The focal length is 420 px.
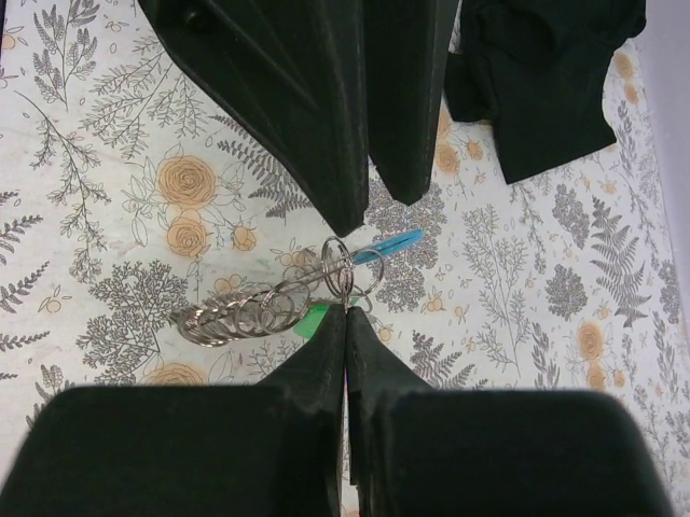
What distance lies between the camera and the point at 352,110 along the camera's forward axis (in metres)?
0.100

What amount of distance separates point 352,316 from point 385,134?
58 millimetres

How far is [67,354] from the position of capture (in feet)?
0.829

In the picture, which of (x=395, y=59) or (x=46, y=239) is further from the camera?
(x=46, y=239)

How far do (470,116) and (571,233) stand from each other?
17.5 cm

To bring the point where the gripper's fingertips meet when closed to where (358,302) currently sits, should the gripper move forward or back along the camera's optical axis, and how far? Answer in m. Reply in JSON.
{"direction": "forward", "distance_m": 0.189}

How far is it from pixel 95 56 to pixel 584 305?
0.494m

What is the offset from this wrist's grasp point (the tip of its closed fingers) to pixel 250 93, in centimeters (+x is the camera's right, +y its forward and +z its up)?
(-2.7, -3.0, 6.7)

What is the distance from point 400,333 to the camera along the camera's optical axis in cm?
35.0

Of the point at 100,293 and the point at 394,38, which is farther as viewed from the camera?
the point at 100,293

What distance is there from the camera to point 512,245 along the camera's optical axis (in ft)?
1.378

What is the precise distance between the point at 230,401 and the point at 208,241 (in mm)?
281

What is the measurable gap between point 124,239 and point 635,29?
24.85 inches

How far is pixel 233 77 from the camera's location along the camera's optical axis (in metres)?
0.120

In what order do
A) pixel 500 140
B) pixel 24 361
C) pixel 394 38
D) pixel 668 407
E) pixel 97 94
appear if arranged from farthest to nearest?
pixel 668 407, pixel 500 140, pixel 97 94, pixel 24 361, pixel 394 38

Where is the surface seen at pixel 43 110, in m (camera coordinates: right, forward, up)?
(-0.196, 0.268, 0.098)

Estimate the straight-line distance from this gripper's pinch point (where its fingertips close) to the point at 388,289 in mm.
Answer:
206

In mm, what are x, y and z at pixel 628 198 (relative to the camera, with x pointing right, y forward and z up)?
(344, 515, 80)

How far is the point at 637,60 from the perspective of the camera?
0.576 meters

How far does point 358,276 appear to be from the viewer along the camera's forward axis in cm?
34.3

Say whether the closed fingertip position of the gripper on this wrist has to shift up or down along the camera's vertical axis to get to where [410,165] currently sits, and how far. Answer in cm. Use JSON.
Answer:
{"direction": "up", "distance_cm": 4.9}

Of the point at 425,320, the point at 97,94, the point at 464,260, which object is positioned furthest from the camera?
the point at 464,260

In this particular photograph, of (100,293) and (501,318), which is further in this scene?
(501,318)

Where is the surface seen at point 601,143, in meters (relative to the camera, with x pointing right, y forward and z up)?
(0.301, 0.499, 0.143)

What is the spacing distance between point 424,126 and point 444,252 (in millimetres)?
272

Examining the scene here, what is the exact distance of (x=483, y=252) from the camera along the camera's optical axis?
0.403m

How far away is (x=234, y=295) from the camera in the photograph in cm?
29.4
